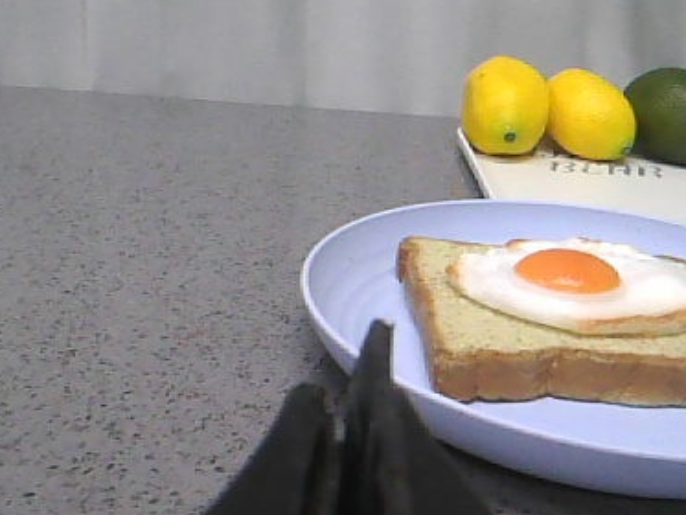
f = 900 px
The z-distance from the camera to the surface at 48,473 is 0.273 meters.
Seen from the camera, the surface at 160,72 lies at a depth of 0.768 meters.
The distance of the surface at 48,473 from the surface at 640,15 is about 0.646 meters.
